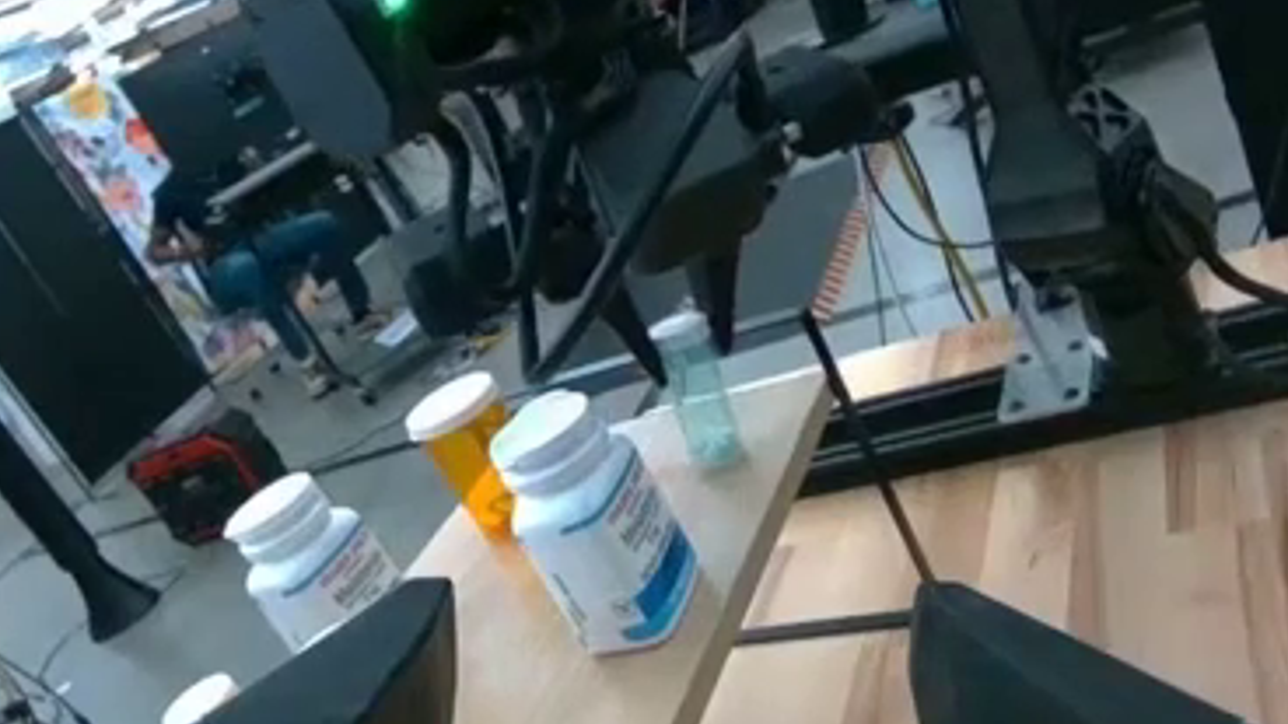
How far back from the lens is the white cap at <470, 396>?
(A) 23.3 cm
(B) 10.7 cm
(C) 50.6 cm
C
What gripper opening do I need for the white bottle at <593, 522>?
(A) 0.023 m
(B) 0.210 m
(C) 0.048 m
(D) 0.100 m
C
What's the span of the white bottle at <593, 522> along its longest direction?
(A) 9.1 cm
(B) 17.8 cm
A
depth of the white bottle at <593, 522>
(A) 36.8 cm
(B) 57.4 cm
A
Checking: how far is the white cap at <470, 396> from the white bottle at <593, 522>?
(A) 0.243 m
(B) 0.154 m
B
